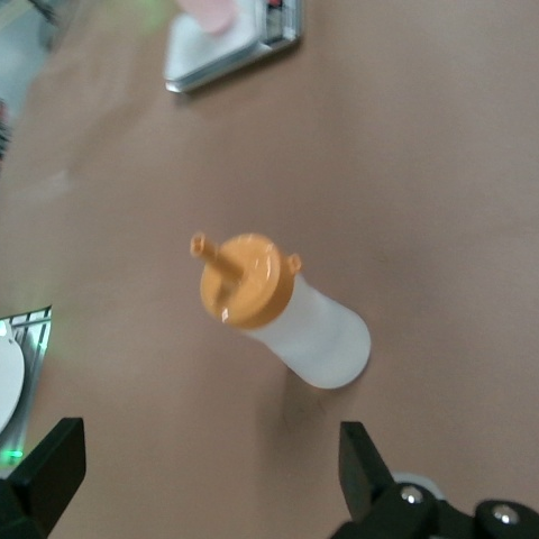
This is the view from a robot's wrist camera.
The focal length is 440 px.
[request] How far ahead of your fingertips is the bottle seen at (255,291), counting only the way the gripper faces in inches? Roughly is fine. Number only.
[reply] 3
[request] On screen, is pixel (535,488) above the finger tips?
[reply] nope
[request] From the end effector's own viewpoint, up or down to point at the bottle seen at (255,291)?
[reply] up
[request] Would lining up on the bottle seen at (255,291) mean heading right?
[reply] yep
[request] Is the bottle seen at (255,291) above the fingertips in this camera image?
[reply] yep
